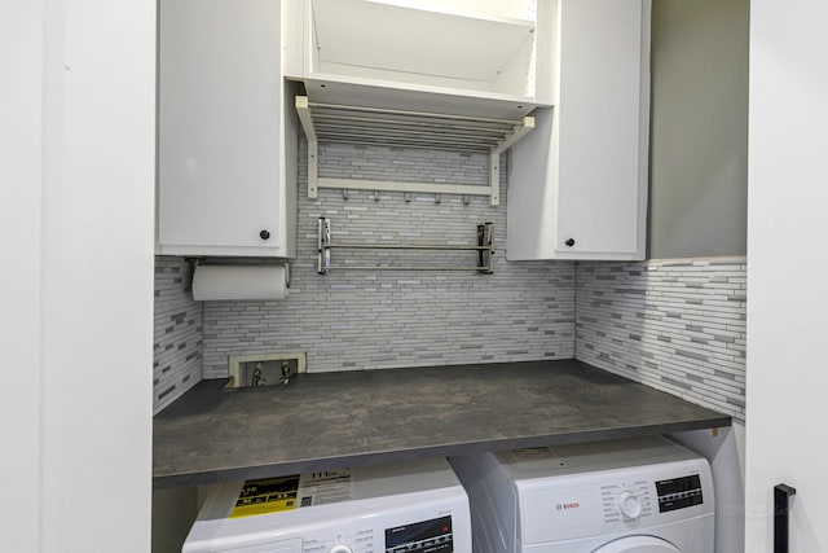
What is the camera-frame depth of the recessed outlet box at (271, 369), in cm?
153.1
